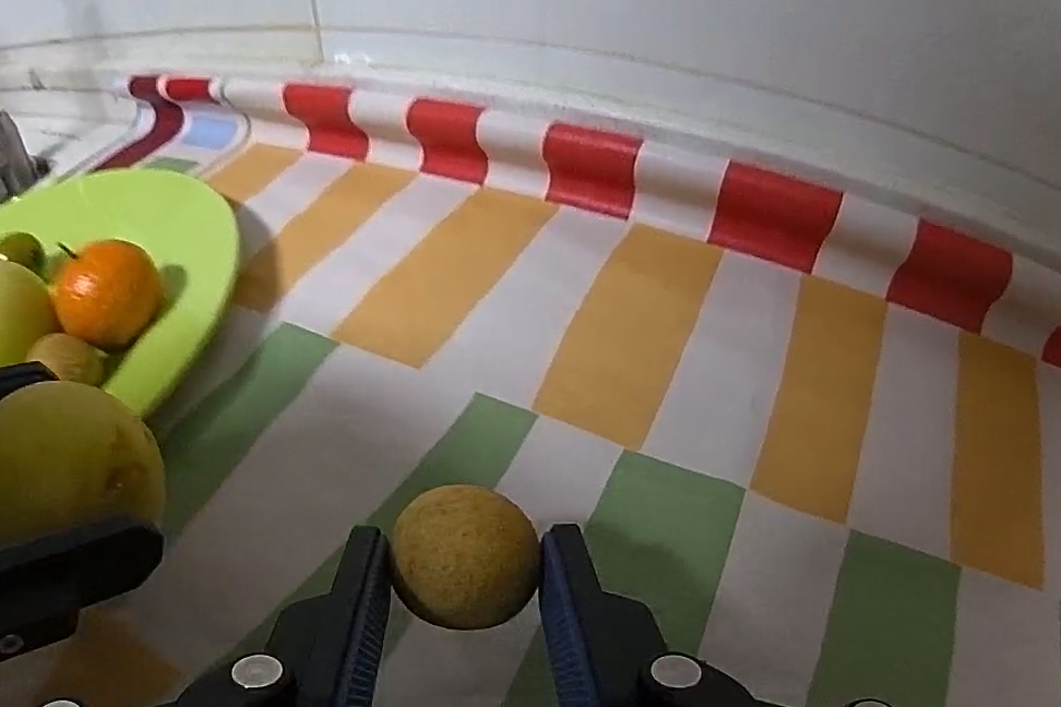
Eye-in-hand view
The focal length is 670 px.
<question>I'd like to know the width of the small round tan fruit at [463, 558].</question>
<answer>2.6 centimetres.</answer>
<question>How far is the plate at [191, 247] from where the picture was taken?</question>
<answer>25.0 centimetres.</answer>
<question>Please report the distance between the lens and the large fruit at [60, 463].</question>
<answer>11.9 centimetres.</answer>
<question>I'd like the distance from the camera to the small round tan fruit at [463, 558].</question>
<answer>10.8 centimetres.</answer>
